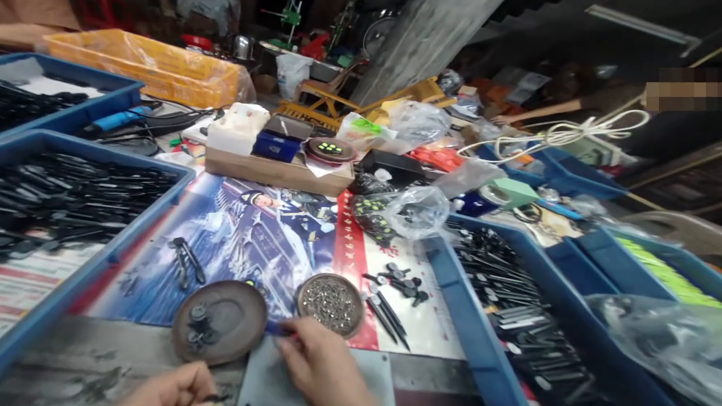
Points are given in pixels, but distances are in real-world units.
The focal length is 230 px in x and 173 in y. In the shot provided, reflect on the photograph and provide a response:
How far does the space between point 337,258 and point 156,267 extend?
1.020 feet

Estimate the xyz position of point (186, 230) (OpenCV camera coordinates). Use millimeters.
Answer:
(-306, 67, 361)

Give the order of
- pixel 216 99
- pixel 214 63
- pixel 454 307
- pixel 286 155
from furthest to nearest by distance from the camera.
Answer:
1. pixel 214 63
2. pixel 216 99
3. pixel 454 307
4. pixel 286 155

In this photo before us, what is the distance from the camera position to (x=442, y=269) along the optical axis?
1.827ft

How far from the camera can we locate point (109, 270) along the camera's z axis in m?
0.274

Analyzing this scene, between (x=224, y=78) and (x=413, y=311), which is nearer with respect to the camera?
(x=413, y=311)

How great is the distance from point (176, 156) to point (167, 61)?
794 millimetres

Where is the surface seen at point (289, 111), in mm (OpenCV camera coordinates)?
(-453, -783, 1369)

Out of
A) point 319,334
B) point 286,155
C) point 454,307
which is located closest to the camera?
point 319,334

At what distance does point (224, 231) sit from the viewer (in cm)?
39.4

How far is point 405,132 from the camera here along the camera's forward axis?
0.919 meters

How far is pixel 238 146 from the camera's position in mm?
407

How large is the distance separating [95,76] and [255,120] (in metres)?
0.545

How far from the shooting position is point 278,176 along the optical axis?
50.9 cm

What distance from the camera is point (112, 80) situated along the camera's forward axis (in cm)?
45.1

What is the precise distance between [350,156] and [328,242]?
0.258 m

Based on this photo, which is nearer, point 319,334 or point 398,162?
point 319,334

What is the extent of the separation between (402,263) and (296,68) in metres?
2.401

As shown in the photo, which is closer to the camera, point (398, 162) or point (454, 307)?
point (454, 307)

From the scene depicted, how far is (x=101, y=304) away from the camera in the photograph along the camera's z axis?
0.816ft

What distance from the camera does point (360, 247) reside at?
0.526 meters

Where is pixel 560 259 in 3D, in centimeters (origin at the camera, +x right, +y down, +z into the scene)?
(57.8, 21.7, 89.4)

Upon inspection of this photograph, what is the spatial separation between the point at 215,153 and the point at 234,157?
0.040 meters
